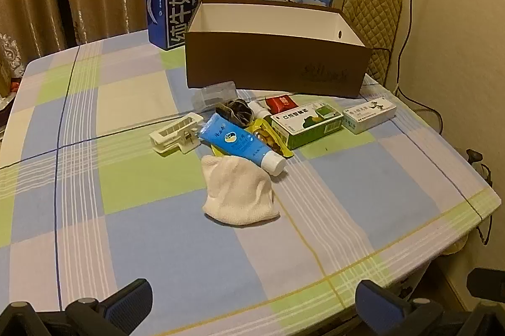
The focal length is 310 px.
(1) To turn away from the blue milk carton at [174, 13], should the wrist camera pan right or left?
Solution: right
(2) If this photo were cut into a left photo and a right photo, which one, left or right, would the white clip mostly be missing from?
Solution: right
